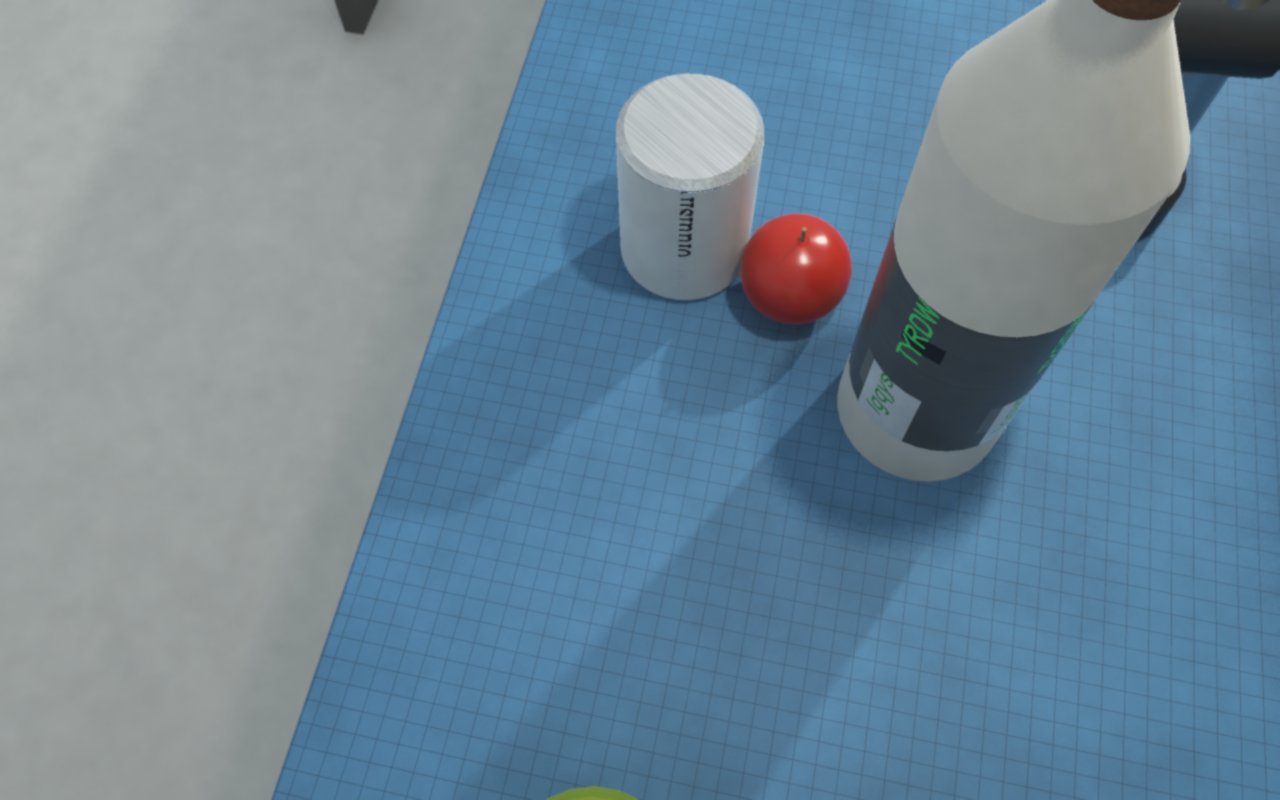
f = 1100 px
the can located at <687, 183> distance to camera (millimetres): 531
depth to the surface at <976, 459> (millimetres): 568
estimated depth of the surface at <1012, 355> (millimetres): 453
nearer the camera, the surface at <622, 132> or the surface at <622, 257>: surface at <622, 132>
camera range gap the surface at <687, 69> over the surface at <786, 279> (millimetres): 127
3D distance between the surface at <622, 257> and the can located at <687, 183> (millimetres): 112
